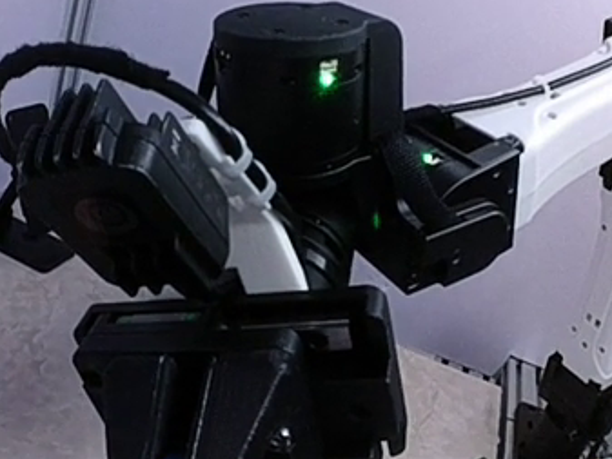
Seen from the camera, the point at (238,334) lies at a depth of 6.9 in.
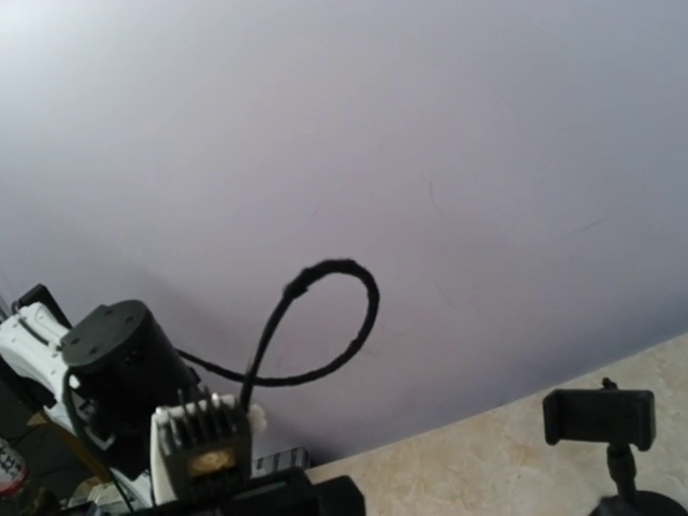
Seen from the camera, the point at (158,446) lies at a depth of 7.7 in.
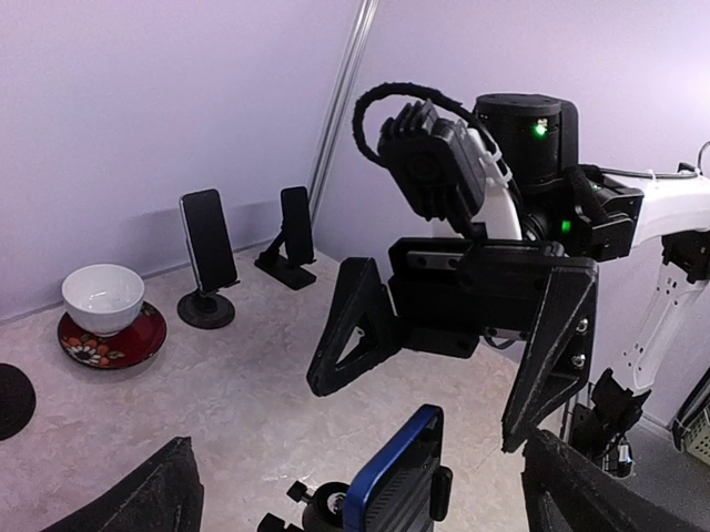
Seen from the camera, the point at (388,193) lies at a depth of 34.4 in.
